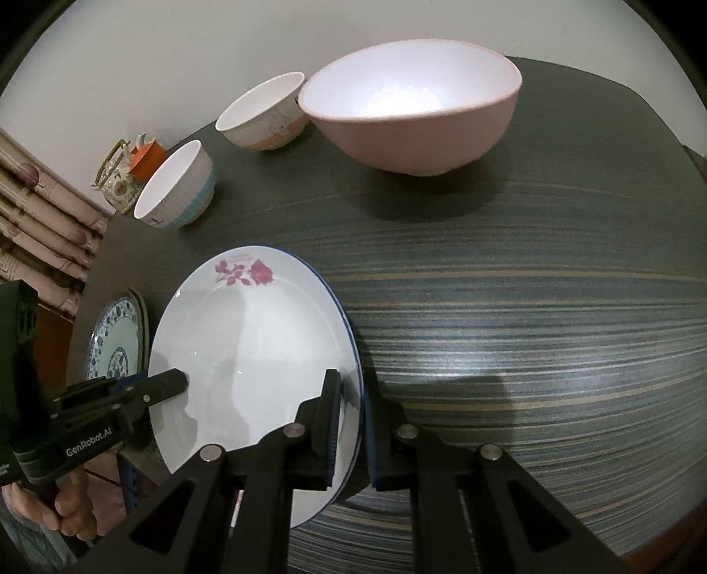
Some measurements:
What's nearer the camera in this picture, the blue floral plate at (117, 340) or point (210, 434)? Point (210, 434).
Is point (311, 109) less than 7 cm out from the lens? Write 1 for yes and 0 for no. 0
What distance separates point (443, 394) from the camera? 13.2 cm.
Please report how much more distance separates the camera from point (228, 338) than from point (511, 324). 3.5 cm.
